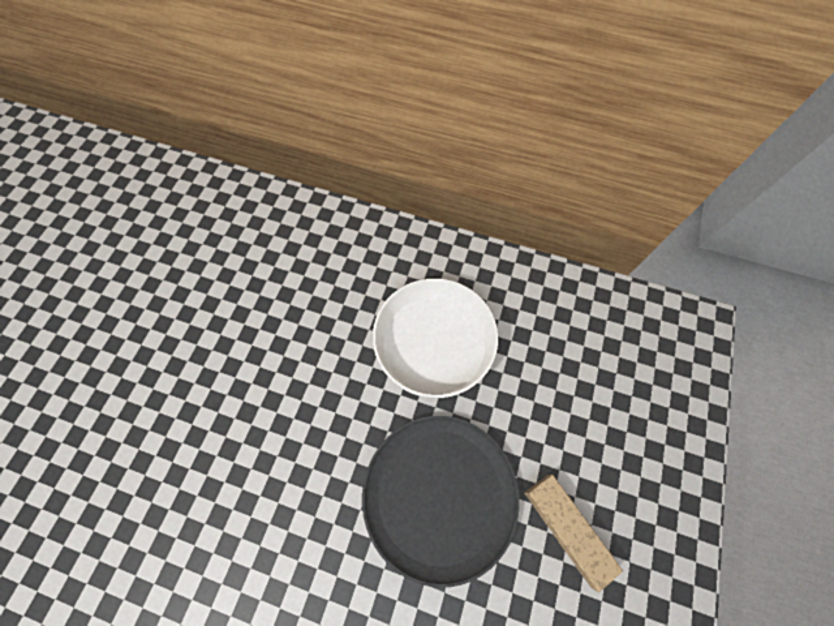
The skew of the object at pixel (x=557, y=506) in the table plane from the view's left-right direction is 56°.
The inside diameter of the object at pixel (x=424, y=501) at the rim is 13.5 cm.
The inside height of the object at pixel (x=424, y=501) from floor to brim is 0.9 cm.
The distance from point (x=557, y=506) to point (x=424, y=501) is 11.6 cm.
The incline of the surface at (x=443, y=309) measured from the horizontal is 0°.
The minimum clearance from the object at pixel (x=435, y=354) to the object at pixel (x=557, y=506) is 10.2 cm.
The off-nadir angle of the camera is 22°.
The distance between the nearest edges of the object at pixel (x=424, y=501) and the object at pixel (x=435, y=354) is 1.7 cm.
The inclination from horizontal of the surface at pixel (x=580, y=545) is 0°.
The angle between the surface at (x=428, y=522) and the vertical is 90°.
